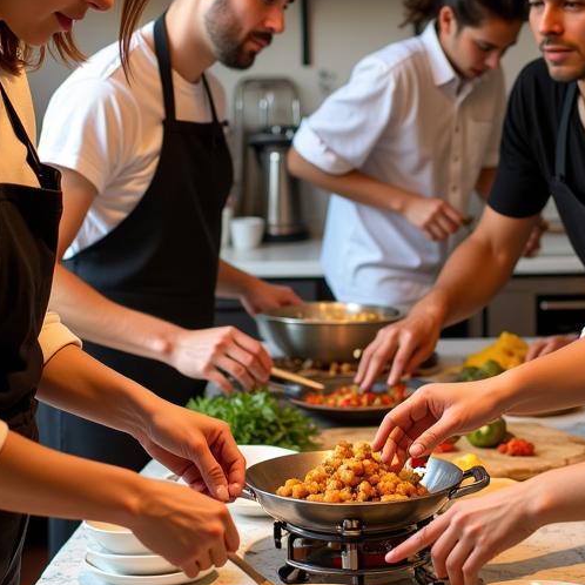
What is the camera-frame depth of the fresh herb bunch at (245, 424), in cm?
259.6
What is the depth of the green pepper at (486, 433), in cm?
264.1
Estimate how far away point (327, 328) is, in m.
3.072
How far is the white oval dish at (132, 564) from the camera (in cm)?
193.6
